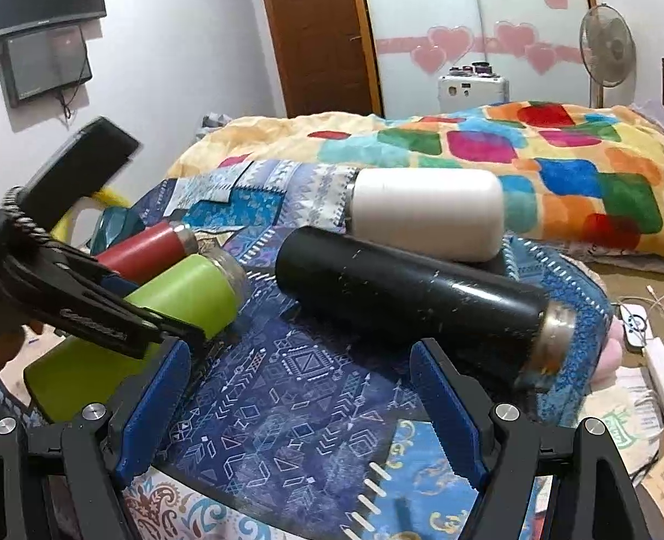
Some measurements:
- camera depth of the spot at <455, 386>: 8.8 cm
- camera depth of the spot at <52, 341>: 26.0 cm
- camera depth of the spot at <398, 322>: 19.3 cm
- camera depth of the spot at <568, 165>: 56.5 cm
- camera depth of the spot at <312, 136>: 71.3 cm
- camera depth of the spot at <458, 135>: 70.1 cm
